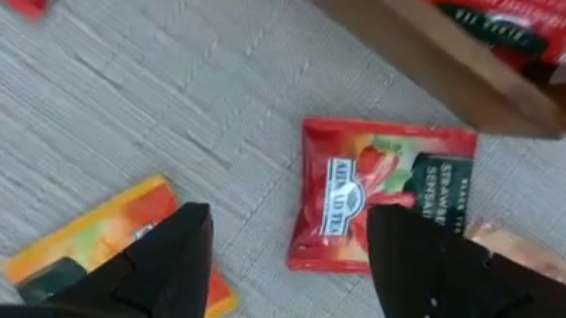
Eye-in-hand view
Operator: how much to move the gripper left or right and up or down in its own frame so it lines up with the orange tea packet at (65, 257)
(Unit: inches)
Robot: Left 3.4 inches, down 2.3 inches
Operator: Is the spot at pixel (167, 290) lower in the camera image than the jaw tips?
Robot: Yes
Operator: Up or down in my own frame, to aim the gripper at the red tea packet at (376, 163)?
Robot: Down
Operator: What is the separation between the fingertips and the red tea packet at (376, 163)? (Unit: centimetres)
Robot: ~9.8 centimetres
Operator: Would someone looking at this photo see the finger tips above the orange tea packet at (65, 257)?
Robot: Yes
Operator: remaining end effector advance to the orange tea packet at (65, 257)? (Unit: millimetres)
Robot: ~66 millimetres
